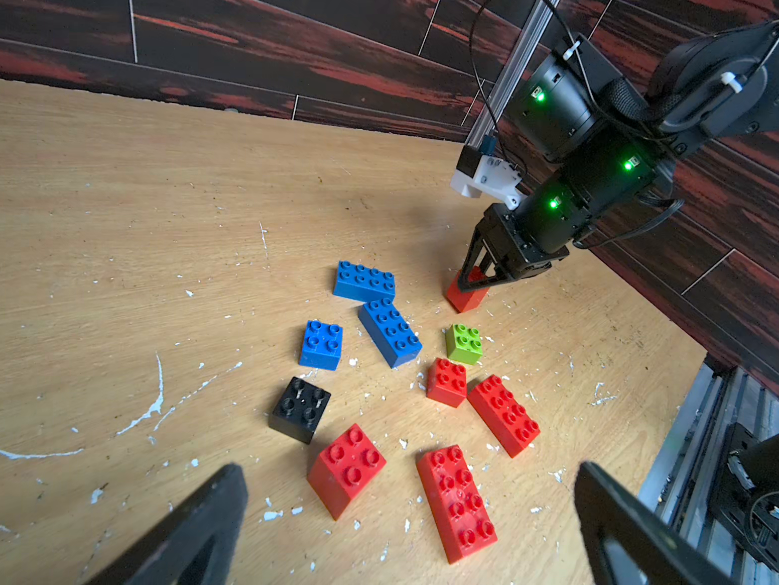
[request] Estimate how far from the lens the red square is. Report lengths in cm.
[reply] about 20.4 cm
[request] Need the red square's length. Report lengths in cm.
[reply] about 4.7 cm
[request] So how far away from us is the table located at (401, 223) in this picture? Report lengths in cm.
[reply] about 49.4 cm
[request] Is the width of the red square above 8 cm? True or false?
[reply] false
